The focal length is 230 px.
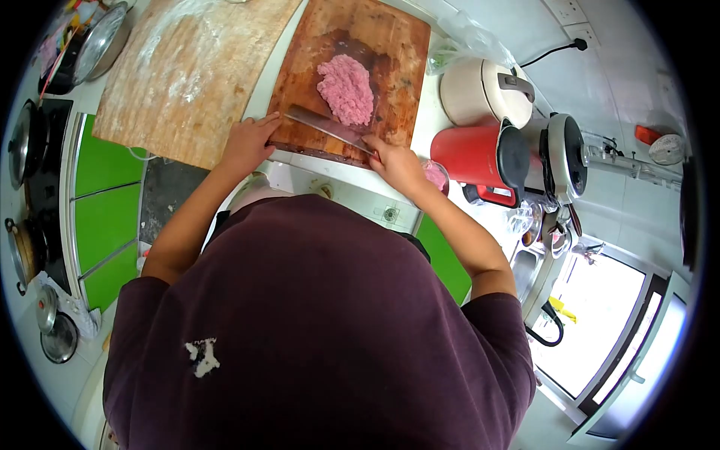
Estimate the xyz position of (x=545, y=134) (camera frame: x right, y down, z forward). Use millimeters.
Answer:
(531, -214, 413)

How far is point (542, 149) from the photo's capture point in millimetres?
421

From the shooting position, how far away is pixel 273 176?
1197mm

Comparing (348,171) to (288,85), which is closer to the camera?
(288,85)

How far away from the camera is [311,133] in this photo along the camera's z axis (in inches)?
18.03

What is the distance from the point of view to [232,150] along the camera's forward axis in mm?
338

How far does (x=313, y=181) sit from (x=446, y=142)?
32.41 inches

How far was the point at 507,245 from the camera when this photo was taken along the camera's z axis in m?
0.73

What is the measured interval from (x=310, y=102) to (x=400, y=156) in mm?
221

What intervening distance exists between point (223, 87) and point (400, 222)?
1.22m

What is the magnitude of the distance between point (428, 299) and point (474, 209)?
1.845 feet

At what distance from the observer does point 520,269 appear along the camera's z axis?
928mm

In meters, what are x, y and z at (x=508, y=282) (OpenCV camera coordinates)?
(0.241, 0.101, 0.271)

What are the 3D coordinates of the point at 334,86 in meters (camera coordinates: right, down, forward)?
(-0.025, -0.259, 0.416)

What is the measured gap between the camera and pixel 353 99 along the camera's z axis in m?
0.44

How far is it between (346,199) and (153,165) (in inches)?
43.54

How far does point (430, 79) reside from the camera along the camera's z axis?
1.687 feet

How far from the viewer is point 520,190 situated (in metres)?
0.39

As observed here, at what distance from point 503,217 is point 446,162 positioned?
33.3cm
